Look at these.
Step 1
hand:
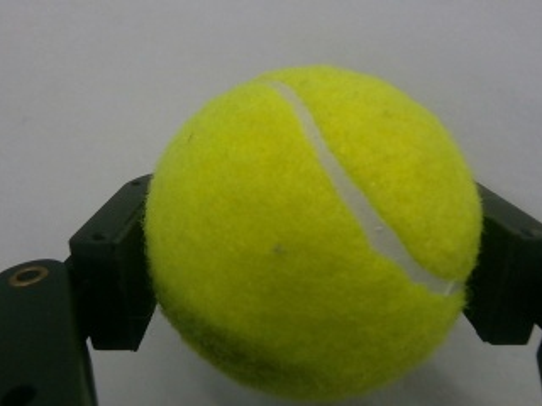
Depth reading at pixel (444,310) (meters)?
~0.067 metres.

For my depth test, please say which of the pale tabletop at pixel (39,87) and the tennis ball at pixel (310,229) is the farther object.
The pale tabletop.

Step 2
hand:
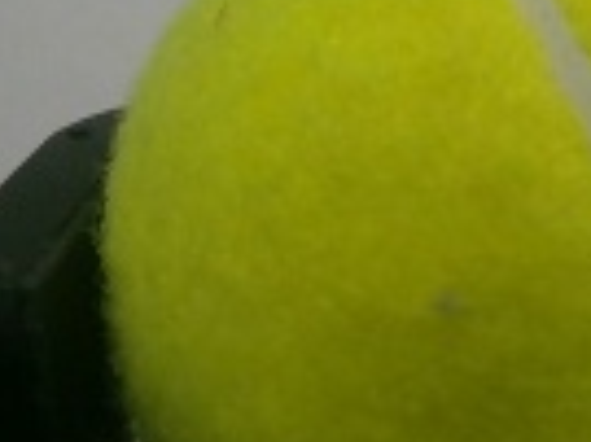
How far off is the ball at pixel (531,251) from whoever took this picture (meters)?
~0.058 metres.

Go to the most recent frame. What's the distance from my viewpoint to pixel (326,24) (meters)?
~0.065 metres.

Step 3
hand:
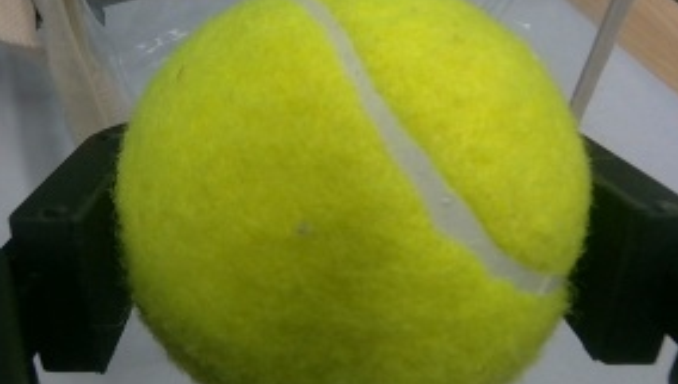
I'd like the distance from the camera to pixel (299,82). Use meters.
~0.061 metres.

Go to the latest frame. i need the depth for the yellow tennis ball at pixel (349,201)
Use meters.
~0.060 metres.

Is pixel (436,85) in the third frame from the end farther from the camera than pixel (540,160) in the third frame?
Yes.

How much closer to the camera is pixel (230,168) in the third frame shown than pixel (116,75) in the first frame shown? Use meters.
0.099 metres.

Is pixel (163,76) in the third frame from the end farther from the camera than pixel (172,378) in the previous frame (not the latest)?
Yes.

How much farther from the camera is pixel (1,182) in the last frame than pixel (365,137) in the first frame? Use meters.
0.248 metres.

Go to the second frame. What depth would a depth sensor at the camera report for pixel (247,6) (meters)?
~0.070 metres.

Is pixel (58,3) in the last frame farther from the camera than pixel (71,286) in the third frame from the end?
Yes.

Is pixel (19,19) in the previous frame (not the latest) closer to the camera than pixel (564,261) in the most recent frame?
No.

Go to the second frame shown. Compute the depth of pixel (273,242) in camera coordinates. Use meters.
~0.064 metres.

